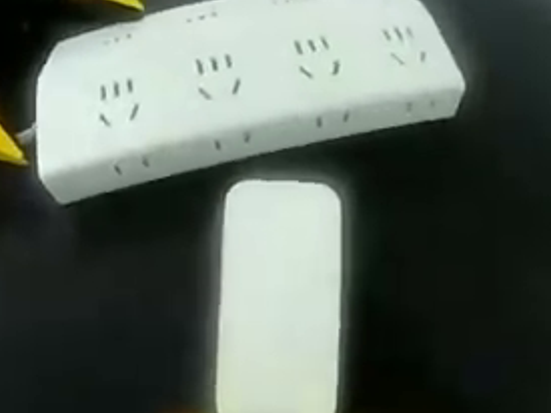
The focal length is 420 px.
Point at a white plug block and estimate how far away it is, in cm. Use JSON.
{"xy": [281, 225], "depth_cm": 11.8}
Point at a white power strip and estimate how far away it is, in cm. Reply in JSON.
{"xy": [201, 85], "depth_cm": 17.3}
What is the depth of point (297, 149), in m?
0.192
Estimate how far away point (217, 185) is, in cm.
18.5
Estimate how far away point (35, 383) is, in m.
0.146
